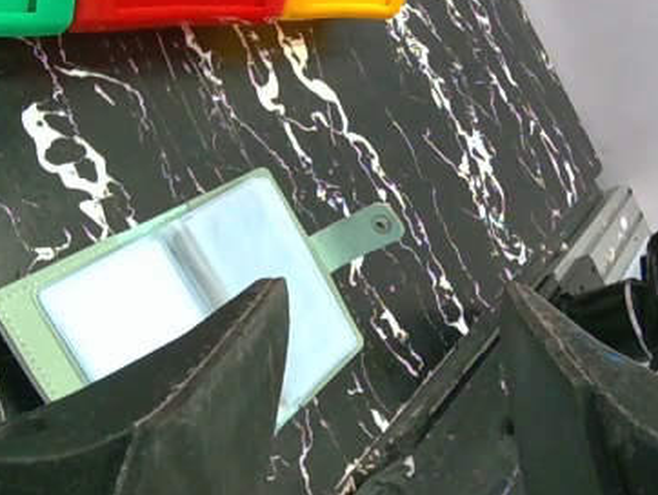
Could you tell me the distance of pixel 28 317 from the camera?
23.8 cm

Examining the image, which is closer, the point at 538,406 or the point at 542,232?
the point at 538,406

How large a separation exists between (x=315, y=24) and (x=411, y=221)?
135 millimetres

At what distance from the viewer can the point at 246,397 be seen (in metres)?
0.113

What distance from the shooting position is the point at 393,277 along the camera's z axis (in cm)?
40.9

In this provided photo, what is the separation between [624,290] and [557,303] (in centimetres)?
6.1

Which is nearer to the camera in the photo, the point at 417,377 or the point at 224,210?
the point at 224,210

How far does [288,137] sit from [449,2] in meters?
0.281

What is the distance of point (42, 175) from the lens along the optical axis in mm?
276

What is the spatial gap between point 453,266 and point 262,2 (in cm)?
20.6

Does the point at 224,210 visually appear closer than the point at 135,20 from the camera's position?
No

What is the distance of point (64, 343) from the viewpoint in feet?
0.798

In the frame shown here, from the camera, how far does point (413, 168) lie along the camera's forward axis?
46.1 centimetres

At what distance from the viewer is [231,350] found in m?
0.105

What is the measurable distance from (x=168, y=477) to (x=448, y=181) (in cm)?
42.8

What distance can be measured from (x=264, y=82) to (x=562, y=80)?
0.462m

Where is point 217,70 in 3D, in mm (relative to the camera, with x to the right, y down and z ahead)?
(-55, -89, 361)

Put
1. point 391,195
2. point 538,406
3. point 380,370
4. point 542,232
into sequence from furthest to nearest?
point 542,232
point 391,195
point 380,370
point 538,406

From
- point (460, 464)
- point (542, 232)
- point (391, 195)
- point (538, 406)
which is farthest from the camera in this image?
point (542, 232)

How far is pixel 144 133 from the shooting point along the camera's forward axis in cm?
31.6

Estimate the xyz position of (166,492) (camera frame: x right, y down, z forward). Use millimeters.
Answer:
(-17, 25, 78)

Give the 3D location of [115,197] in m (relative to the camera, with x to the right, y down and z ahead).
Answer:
(-0.085, -0.020, 0.295)

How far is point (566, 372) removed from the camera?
9.3 centimetres
